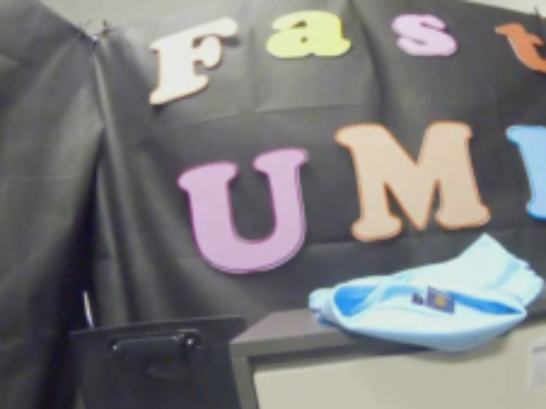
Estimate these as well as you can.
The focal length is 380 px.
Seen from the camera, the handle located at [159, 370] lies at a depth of 59.4 centimeters.
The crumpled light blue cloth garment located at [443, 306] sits 28.4 centimeters from the camera.
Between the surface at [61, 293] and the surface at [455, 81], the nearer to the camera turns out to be the surface at [61, 293].
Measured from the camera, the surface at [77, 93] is 90.8 centimeters away.
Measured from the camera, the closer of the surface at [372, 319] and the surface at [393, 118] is the surface at [372, 319].
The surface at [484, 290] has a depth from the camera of 28.8 centimeters.
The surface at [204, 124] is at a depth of 92.8 centimeters.
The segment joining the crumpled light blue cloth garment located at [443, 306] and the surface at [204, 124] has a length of 78.8 centimeters.
